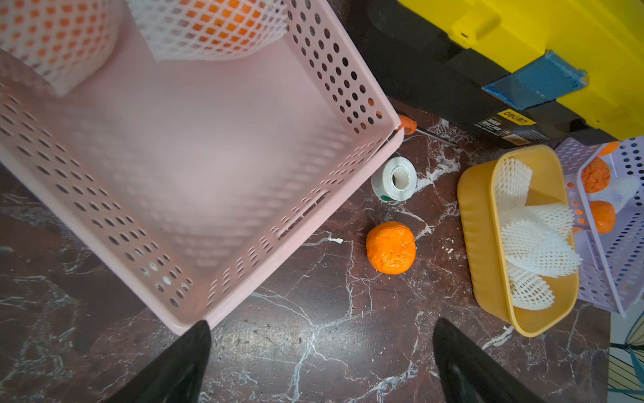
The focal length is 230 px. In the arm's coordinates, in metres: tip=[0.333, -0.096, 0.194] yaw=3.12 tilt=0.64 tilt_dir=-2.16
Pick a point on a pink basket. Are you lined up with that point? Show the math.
Pink basket: at (193, 164)
Spot straight below the gripper: (264, 256)
Error right in the picture ≈ -0.074 m
Error up in the picture ≈ 0.094 m
Picture right, in the arm's axes = (cos(yaw), sin(yaw)) = (cos(3.12), sin(3.12)) = (-1.000, 0.022)
Picture up, in the arm's axes = (-sin(yaw), cos(yaw)) = (-0.022, -1.000)
Move = error right · picture right + error up · picture up = -0.074 · (-1.000, 0.022) + 0.094 · (-0.022, -1.000) = (0.072, -0.096) m
Goal = tip + move = (0.333, -0.096) + (0.072, -0.096) = (0.405, -0.192) m
Length of the move = √(0.072² + (-0.096)²) = 0.120 m
Lined up (within 0.02 m)? 0.120 ≥ 0.02, so no
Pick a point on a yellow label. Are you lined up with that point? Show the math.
Yellow label: at (522, 119)
Spot straight below the gripper: (264, 256)
Error right in the picture ≈ 0.320 m
Error up in the picture ≈ 0.162 m
Picture right, in the arm's axes = (cos(yaw), sin(yaw)) = (cos(3.12), sin(3.12)) = (-1.000, 0.022)
Picture up, in the arm's axes = (-sin(yaw), cos(yaw)) = (-0.022, -1.000)
Move = error right · picture right + error up · picture up = 0.320 · (-1.000, 0.022) + 0.162 · (-0.022, -1.000) = (-0.324, -0.155) m
Goal = tip + move = (0.333, -0.096) + (-0.324, -0.155) = (0.009, -0.251) m
Length of the move = √((-0.324)² + (-0.155)²) = 0.359 m
Lined up (within 0.02 m)? 0.359 ≥ 0.02, so no
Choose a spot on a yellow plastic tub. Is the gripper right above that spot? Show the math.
Yellow plastic tub: at (477, 200)
Spot straight below the gripper: (264, 256)
Error right in the picture ≈ 0.285 m
Error up in the picture ≈ 0.062 m
Picture right, in the arm's axes = (cos(yaw), sin(yaw)) = (cos(3.12), sin(3.12)) = (-1.000, 0.022)
Picture up, in the arm's axes = (-sin(yaw), cos(yaw)) = (-0.022, -1.000)
Move = error right · picture right + error up · picture up = 0.285 · (-1.000, 0.022) + 0.062 · (-0.022, -1.000) = (-0.286, -0.056) m
Goal = tip + move = (0.333, -0.096) + (-0.286, -0.056) = (0.047, -0.152) m
Length of the move = √((-0.286)² + (-0.056)²) = 0.291 m
Lined up (within 0.02 m)? 0.291 ≥ 0.02, so no
